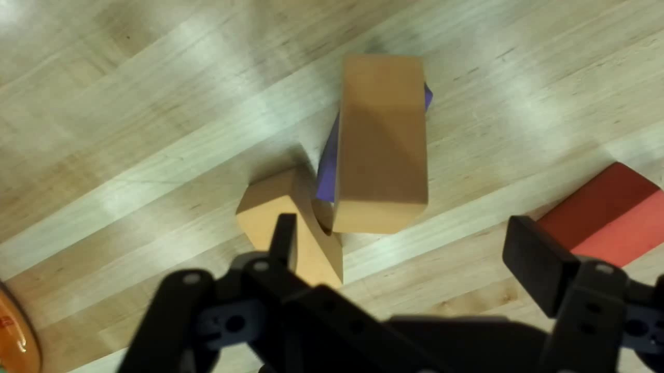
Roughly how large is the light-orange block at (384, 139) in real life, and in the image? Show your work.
True span ≈ 8.5 cm
Edges: (379, 233), (389, 55)
Apparent span = √((389 − 379)² + (233 − 55)²) = 178 px
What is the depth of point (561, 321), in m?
0.085
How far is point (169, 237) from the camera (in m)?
0.281
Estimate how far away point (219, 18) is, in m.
0.208
